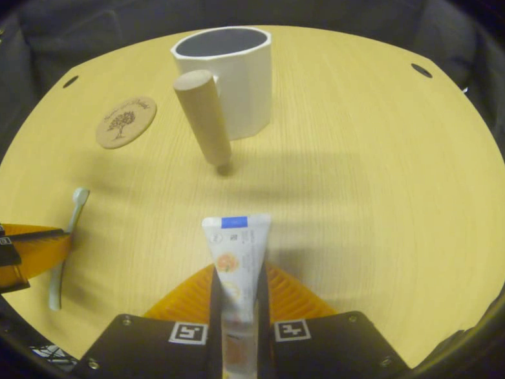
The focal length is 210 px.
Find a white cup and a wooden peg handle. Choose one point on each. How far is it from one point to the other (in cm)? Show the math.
White cup: at (230, 89), depth ≈ 12.8 cm
Wooden peg handle: at (204, 119), depth ≈ 10.5 cm
Difference across the image ≈ 3.6 cm
Depth difference = 12.8 - 10.5 = 2.3 cm
Distance = sqrt(difference across the image^2 + depth difference^2) = sqrt(3.6^2 + 2.3^2) = 4.3 cm
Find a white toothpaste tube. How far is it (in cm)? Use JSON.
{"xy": [236, 251], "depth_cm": 12.7}
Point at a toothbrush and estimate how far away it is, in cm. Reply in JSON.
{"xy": [75, 216], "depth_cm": 16.5}
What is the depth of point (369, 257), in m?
0.129
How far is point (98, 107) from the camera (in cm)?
23.4
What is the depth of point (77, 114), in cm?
23.8
